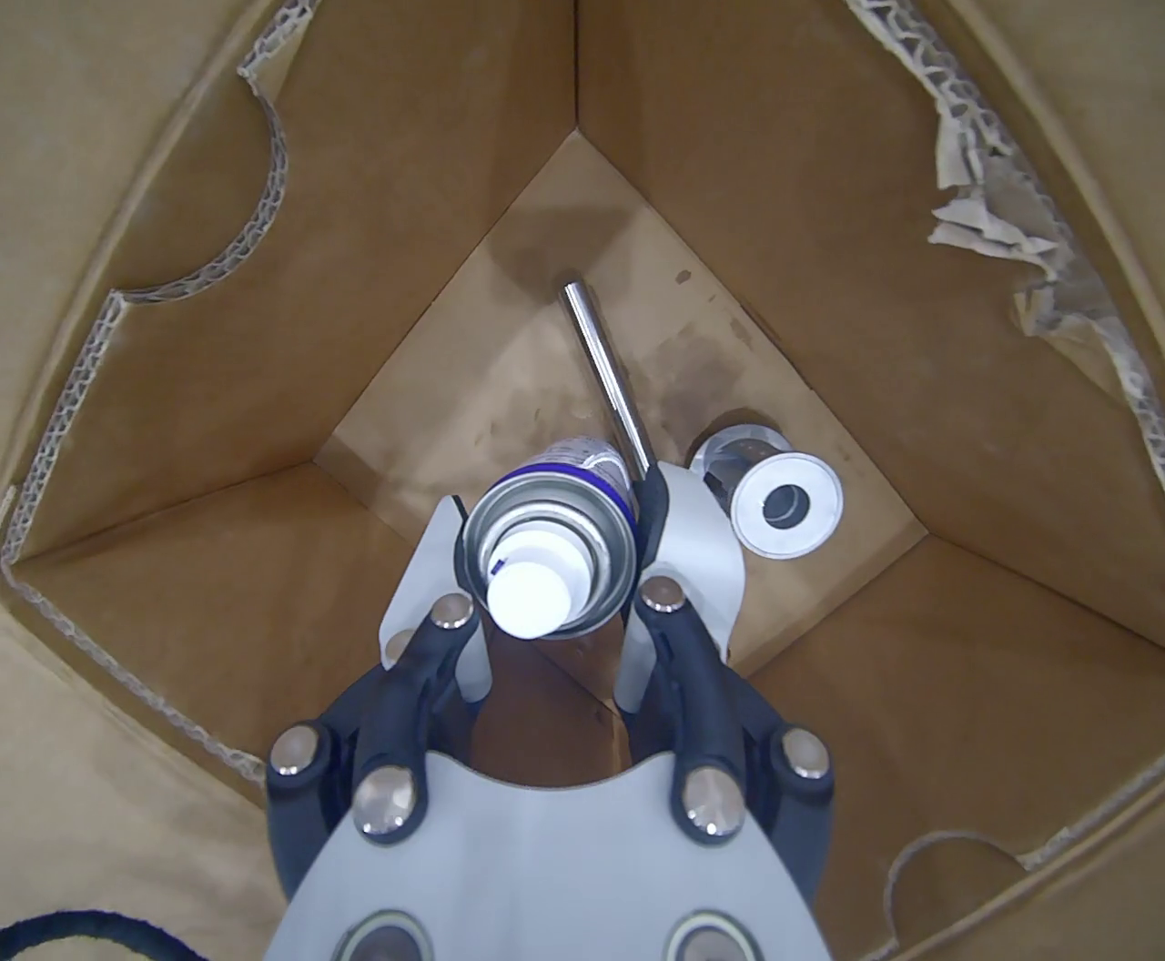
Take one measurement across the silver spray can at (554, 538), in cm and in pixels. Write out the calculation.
Physical size: about 4.1 cm
Opposite edges: (463, 542), (634, 535)
Apparent size = sqrt((634 - 463)^2 + (542 - 535)^2) = 171 px
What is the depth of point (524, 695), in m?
0.236
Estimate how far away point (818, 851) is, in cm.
6.0
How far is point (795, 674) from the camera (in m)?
0.256
